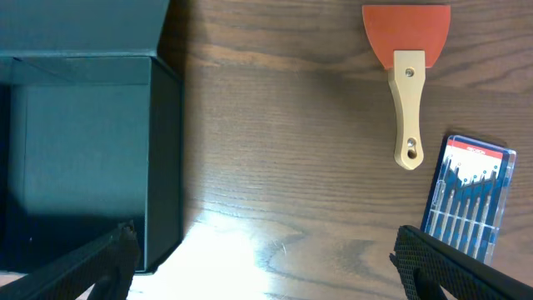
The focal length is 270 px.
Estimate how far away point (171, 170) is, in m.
0.271
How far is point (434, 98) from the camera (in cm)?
30.3
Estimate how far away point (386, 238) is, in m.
0.296
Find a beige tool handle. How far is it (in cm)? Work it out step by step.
Pixel: (408, 72)
Edges: (407, 51), (407, 168)
Size in pixels = 168 - 51 = 117 px
Physical size ≈ 12.6 cm
Distance = focal length × physical size / size in pixels = 270 × 12.6 / 117 = 29.1 cm
